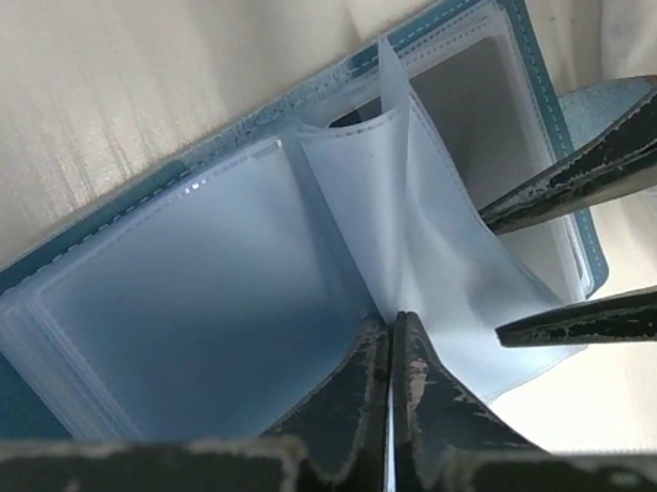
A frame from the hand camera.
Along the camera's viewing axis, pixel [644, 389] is 227 mm out.
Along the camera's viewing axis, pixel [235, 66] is 132 mm out.
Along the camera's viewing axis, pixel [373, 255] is 134 mm out.
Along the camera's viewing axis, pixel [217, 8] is 129 mm out.
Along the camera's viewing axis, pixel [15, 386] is 118 mm out.
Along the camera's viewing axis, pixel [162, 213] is 124 mm out.
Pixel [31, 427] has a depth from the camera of 120 mm.
